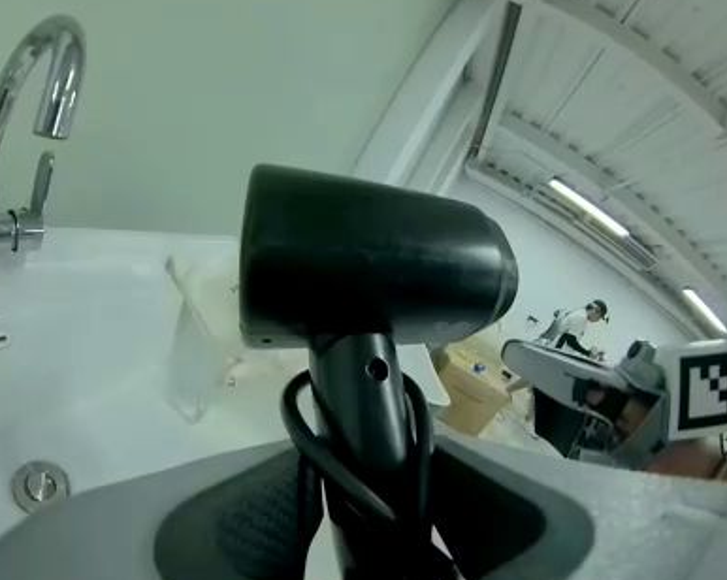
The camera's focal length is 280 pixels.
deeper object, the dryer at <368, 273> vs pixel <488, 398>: pixel <488, 398>
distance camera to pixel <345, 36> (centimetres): 71
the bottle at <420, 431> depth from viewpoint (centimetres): No bottle in view
